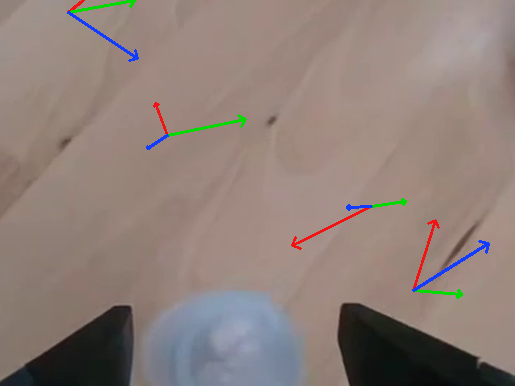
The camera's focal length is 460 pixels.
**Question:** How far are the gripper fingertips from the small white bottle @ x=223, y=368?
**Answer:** The Euclidean distance from the gripper fingertips to the small white bottle @ x=223, y=368 is 2.0 inches.

